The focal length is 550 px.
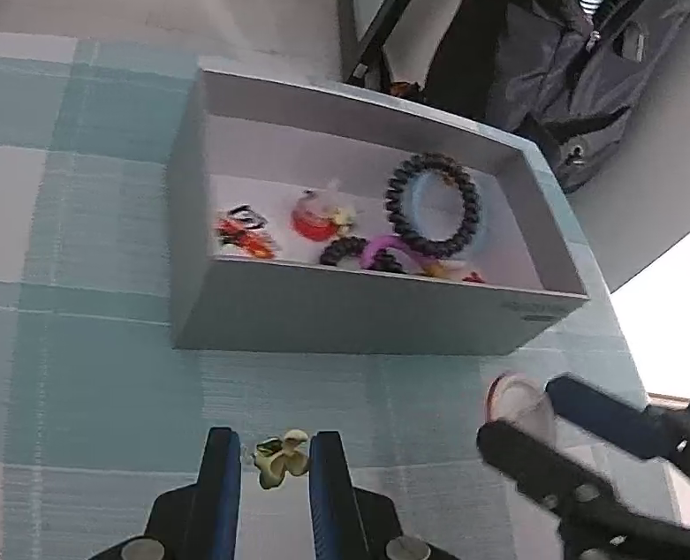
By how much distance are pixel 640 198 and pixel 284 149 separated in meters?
0.454

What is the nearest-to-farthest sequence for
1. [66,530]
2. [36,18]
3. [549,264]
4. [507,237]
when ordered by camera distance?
[66,530]
[549,264]
[507,237]
[36,18]

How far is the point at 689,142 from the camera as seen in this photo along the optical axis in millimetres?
474

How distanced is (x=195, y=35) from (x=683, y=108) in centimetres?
96.3

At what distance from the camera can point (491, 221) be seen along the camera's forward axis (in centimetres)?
30.5

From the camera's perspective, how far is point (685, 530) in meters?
0.126

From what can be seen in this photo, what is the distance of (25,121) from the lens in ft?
0.743

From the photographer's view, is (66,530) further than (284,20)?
No

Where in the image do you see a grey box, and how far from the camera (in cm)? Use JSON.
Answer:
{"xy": [360, 323], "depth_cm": 21.6}

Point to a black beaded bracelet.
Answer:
(435,204)

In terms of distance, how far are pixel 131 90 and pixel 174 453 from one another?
0.196 metres

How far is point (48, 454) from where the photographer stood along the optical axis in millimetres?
159

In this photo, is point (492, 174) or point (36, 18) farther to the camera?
point (36, 18)

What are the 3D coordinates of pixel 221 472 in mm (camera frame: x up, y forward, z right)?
(-36, 97, -23)

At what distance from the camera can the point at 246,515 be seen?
182mm

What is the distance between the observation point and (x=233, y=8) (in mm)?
1199

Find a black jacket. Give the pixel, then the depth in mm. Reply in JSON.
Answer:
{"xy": [599, 5], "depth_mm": 462}

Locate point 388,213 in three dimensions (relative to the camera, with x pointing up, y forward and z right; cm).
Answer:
(3.3, 27.0, 2.2)

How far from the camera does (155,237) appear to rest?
226 mm

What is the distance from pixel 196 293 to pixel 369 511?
108 mm
